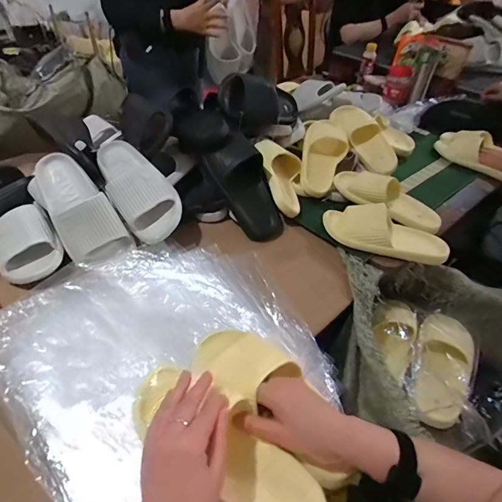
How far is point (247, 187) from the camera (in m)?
0.766
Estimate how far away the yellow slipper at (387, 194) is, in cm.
86.3
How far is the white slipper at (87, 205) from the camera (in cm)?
70.6
